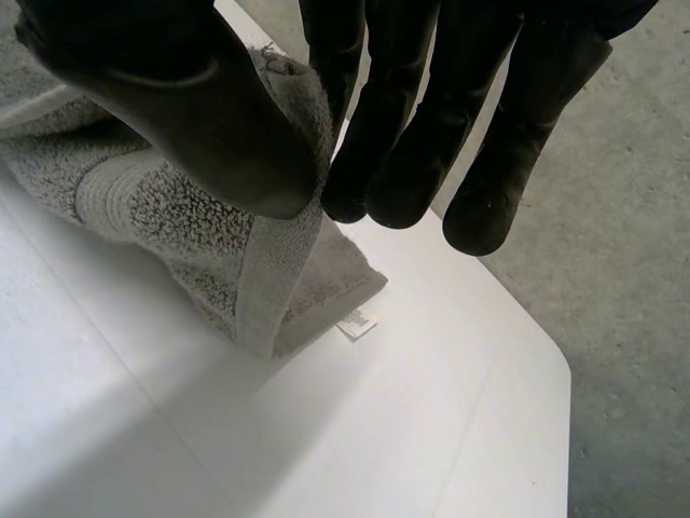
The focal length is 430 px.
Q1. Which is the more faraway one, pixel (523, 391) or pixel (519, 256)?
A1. pixel (519, 256)

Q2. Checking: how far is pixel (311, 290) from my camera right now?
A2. 35.0 centimeters

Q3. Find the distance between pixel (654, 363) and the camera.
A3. 60.1 centimeters

